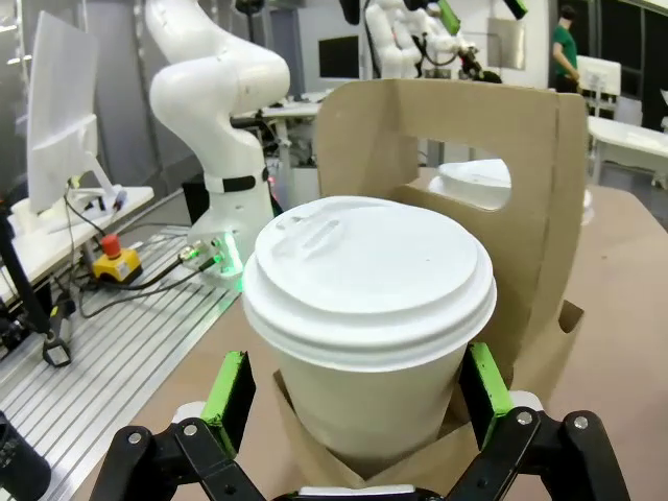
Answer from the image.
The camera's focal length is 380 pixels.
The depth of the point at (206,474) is 86 millimetres.
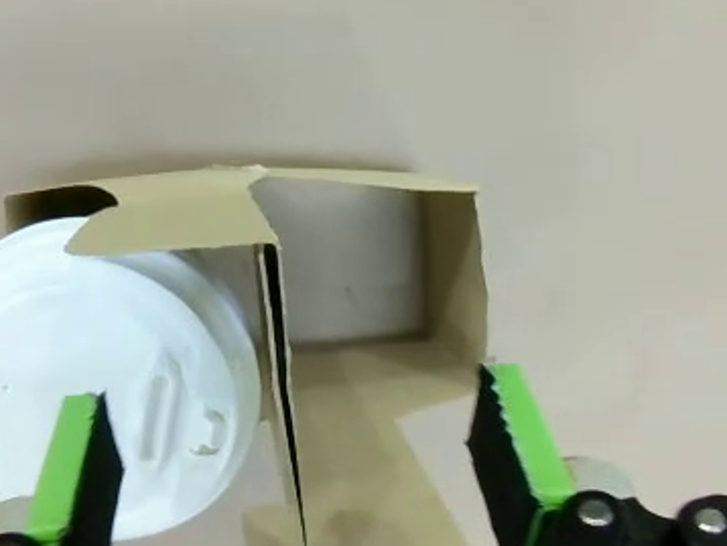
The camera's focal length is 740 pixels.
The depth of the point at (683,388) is 422 millimetres.
